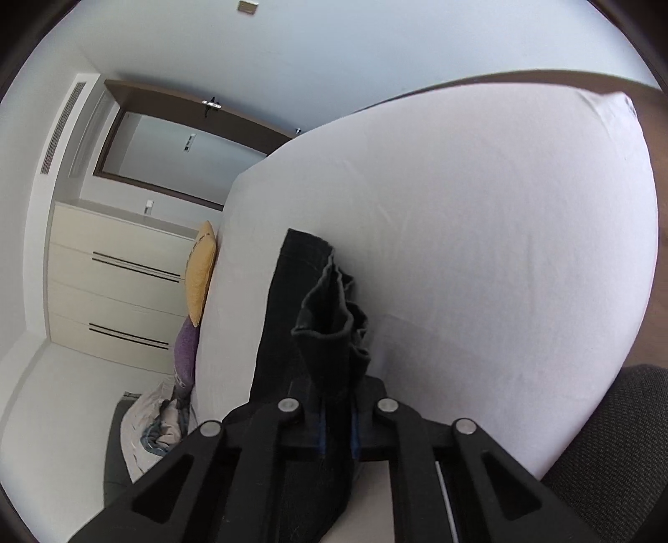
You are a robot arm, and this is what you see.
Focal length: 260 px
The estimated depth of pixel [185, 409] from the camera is 104 cm.
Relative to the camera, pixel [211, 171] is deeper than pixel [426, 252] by 321 cm.
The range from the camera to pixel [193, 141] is 304 cm.
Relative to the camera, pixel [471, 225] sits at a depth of 13 cm.
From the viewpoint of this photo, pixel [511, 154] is 11 cm away.
